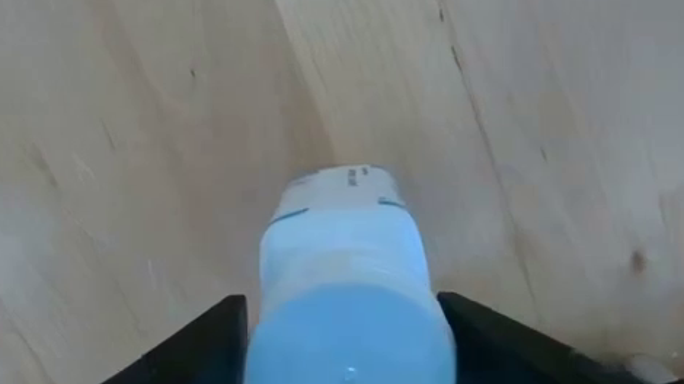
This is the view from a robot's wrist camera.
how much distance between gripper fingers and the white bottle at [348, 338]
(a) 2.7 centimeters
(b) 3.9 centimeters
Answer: (a) 2.7 centimeters
